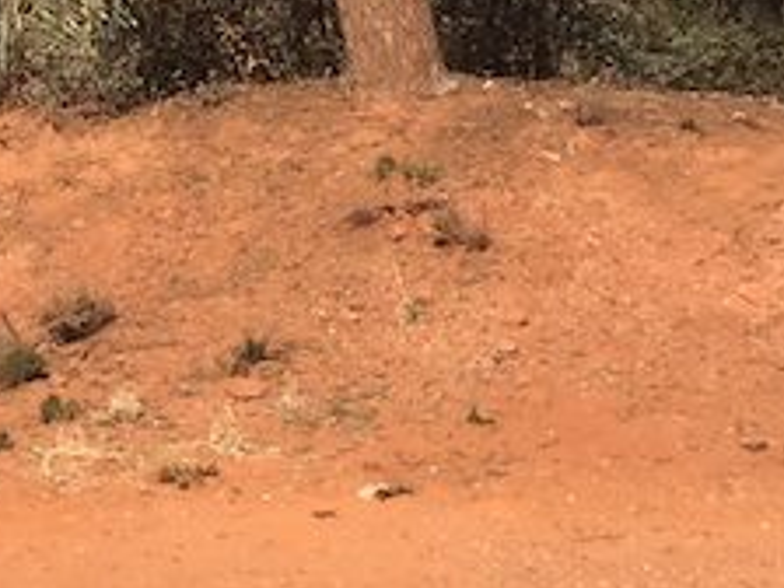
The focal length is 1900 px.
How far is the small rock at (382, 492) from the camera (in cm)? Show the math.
Opposite edges: (358, 495), (411, 488)
Physical span ≈ 24.3 cm
Span in pixels = √((411 - 358)² + (495 - 488)²) = 53 px
Depth = focal length × physical span / span in pixels = 1900 × 24.3 / 53 = 871.1 cm
